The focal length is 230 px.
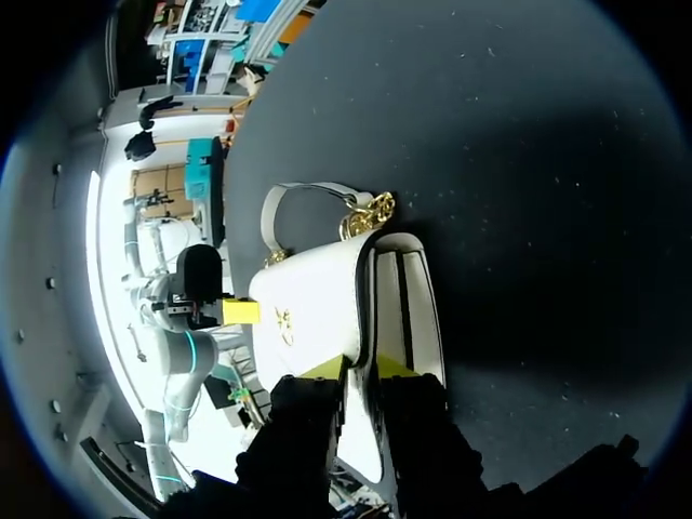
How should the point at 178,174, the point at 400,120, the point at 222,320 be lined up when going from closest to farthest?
the point at 400,120
the point at 222,320
the point at 178,174

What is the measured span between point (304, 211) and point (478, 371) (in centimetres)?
19.5

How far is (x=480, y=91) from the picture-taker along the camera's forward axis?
7.4 centimetres

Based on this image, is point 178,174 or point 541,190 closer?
point 541,190

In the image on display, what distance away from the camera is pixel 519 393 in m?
0.081

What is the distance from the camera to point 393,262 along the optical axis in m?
0.112

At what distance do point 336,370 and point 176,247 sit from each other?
2437 mm

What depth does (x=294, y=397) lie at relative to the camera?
70mm

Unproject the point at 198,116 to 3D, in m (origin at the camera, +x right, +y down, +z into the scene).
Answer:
(-2.189, -2.086, 2.026)

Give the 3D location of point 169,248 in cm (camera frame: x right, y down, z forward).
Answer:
(-185.2, -20.0, 167.2)

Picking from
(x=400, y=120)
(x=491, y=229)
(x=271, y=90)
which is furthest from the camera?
(x=271, y=90)

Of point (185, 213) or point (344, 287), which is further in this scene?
point (185, 213)

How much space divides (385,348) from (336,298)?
3.4 cm

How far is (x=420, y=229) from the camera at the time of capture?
0.119 m

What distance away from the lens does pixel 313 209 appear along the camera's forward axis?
0.200m

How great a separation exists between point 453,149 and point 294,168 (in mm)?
176

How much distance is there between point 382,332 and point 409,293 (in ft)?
0.078

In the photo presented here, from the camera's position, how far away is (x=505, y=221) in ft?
0.271

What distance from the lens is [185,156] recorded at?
85.74 inches

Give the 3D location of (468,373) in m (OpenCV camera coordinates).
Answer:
(0.060, 0.057, 0.104)

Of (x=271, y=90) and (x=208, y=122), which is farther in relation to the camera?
(x=208, y=122)

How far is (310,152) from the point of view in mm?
191

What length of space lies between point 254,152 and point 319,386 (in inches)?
15.32
